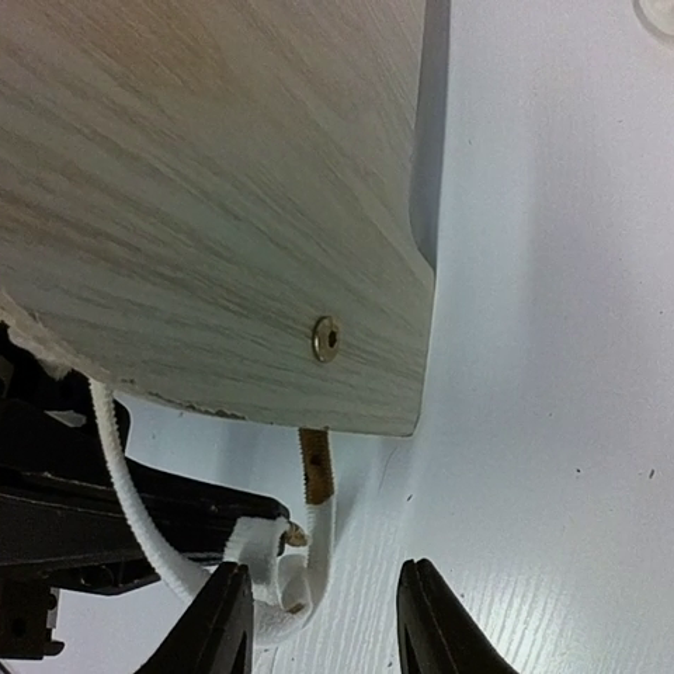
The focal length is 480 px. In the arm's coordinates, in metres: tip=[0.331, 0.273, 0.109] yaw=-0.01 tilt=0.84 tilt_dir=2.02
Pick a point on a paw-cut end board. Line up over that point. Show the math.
Paw-cut end board: at (164, 183)
Where the gripper would land: (445, 522)
Error right in the image ≈ -0.012 m
Error up in the image ≈ 0.076 m
Image right, in the arm's axes = (cos(yaw), sin(yaw)) = (cos(-0.01), sin(-0.01)) = (1.000, -0.010)
Image up, in the arm's axes = (-sin(yaw), cos(yaw)) = (0.010, 1.000)
Move = error right × image right + error up × image up = -0.012 × (1.000, -0.010) + 0.076 × (0.010, 1.000) = (-0.011, 0.076) m
New position = tip + move = (0.331, 0.273) + (-0.011, 0.076) = (0.320, 0.349) m
Length of the move = √((-0.011)² + 0.076²) = 0.077 m
Lined up before the move (within 0.02 m)? 0.077 ≥ 0.02, so no
